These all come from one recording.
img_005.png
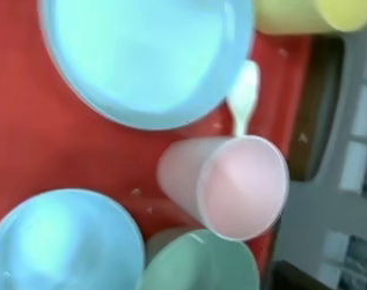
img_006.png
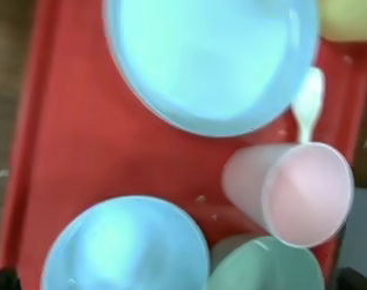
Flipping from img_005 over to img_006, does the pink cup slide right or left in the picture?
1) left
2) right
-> 2) right
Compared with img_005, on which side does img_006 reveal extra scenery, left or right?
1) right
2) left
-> 2) left
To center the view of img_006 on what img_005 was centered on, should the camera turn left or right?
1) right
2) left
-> 1) right
